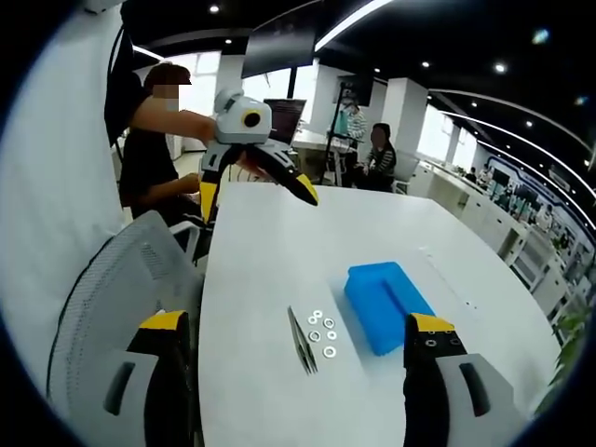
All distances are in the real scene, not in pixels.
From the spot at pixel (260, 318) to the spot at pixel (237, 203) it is 0.398 m.
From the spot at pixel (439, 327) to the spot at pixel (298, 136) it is 2.739 m.
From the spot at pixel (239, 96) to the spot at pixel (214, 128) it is 0.060 m.
